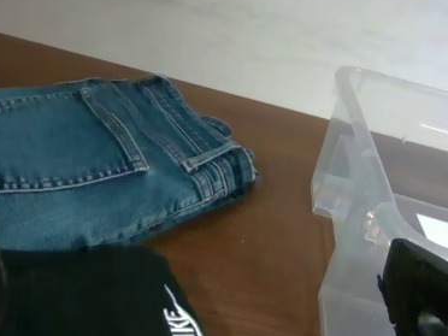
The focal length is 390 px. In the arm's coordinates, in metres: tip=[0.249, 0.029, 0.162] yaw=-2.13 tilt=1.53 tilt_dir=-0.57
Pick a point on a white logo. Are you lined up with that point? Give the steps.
White logo: at (177, 319)
Where the gripper would land, going straight down: below the image
Error right in the image ≈ 0.017 m
Error up in the image ≈ 0.084 m
Image right, in the arm's axes = (cos(yaw), sin(yaw)) = (cos(-2.13), sin(-2.13)) = (-0.531, -0.848)
Image up, in the arm's axes = (-sin(yaw), cos(yaw)) = (0.848, -0.531)
Move = error right × image right + error up × image up = 0.017 × (-0.531, -0.848) + 0.084 × (0.848, -0.531) = (0.062, -0.059) m
Goal = tip + move = (0.249, 0.029) + (0.062, -0.059) = (0.311, -0.030) m
Distance to move = √(0.062² + (-0.059)²) = 0.086 m
Lined up (within 0.02 m)? 0.086 ≥ 0.02, so no
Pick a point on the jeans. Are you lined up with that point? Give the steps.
Jeans: at (70, 165)
Where the gripper would land, going straight down: below the image
Error right in the image ≈ -0.078 m
Error up in the image ≈ 0.189 m
Image right, in the arm's axes = (cos(yaw), sin(yaw)) = (cos(-2.13), sin(-2.13)) = (-0.531, -0.848)
Image up, in the arm's axes = (-sin(yaw), cos(yaw)) = (0.848, -0.531)
Move = error right × image right + error up × image up = -0.078 × (-0.531, -0.848) + 0.189 × (0.848, -0.531) = (0.202, -0.034) m
Goal = tip + move = (0.249, 0.029) + (0.202, -0.034) = (0.451, -0.005) m
Distance to move = √(0.202² + (-0.034)²) = 0.205 m
Lined up (within 0.02 m)? 0.205 ≥ 0.02, so no
